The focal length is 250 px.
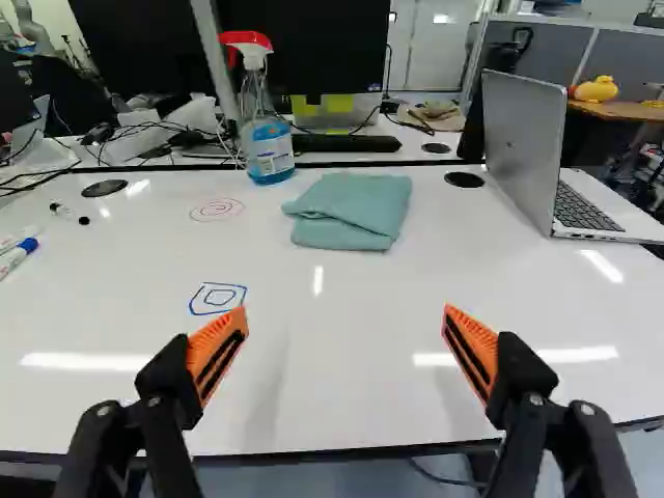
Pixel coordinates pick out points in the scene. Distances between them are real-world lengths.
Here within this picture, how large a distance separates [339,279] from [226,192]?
0.359m

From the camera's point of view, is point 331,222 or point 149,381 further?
point 331,222

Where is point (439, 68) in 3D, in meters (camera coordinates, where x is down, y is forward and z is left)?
(-3.568, 4.608, -1.859)

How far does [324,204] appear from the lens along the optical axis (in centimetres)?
42.6

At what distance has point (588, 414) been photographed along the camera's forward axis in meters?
0.096

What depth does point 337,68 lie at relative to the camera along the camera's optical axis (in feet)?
2.076

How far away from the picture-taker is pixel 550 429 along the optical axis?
0.099 metres

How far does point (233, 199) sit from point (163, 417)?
459mm

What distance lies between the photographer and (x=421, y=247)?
366mm

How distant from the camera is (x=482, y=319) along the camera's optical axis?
0.267 metres

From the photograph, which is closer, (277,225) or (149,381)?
(149,381)

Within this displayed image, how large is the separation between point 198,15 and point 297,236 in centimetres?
45.1

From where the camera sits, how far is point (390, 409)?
7.63 inches

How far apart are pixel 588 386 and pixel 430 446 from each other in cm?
15.8

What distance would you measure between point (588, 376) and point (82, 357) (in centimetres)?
46.6

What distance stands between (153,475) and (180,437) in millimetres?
14

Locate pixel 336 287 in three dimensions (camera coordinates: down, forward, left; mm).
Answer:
(36, 300, 5)

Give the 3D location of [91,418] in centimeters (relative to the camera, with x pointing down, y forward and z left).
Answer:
(6.4, 9.5, 9.9)

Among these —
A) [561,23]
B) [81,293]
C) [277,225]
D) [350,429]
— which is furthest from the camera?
[561,23]

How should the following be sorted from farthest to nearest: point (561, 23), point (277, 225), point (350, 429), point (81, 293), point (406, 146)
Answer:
point (561, 23), point (406, 146), point (277, 225), point (81, 293), point (350, 429)

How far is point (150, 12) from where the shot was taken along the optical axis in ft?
1.645

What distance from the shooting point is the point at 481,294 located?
0.294m

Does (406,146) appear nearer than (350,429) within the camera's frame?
No
